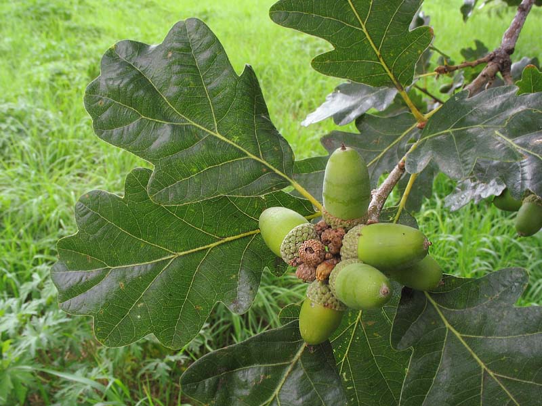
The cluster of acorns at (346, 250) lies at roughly 0.242 metres from the camera.
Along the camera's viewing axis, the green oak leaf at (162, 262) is 0.276 metres out.
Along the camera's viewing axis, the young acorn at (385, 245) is 0.229 metres out.
